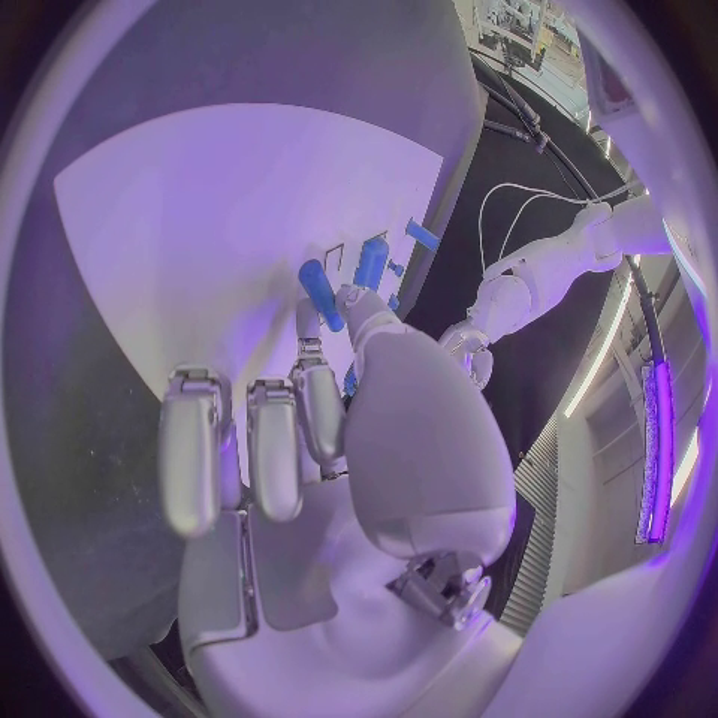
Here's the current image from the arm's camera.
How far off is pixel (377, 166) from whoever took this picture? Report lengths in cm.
I'd say 13.1 centimetres.
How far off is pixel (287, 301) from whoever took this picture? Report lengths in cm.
I'd say 12.8 centimetres.
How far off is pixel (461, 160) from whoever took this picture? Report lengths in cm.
I'd say 35.3 centimetres.
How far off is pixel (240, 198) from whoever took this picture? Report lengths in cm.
I'd say 6.6 centimetres.
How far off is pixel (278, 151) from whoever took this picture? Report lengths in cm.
I'd say 6.8 centimetres.
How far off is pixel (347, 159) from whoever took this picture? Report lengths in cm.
I'd say 10.4 centimetres.
